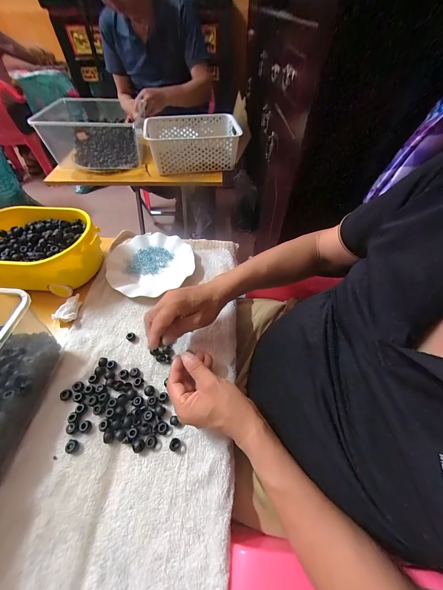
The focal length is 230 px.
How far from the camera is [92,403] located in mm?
333

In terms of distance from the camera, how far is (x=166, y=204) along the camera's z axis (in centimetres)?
147.1

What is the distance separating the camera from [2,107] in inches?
48.49

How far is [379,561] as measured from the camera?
0.210 meters

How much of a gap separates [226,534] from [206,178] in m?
0.856

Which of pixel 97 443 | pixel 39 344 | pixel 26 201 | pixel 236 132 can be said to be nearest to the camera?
pixel 97 443

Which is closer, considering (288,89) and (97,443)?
(97,443)

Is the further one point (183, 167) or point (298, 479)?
point (183, 167)

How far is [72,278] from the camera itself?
0.438 metres

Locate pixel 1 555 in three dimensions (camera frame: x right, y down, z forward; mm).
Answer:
(-250, 297, 257)

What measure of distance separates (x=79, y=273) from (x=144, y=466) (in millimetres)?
354

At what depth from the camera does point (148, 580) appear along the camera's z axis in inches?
9.49

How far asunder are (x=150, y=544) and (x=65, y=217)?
573 millimetres

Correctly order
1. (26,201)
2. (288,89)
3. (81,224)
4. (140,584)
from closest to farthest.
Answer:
(140,584) < (81,224) < (288,89) < (26,201)

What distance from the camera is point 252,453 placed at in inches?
9.93

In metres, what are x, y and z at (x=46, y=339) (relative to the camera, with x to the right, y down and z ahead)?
(-0.277, 0.070, 0.358)

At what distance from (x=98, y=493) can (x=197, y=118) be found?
104.7 cm

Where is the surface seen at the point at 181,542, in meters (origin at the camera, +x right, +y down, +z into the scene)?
(-0.046, 0.283, 0.258)

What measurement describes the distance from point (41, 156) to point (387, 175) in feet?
6.566

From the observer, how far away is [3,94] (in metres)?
1.165

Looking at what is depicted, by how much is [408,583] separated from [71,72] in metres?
2.379

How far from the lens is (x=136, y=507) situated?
0.275 meters

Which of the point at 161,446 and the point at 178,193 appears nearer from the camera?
the point at 161,446
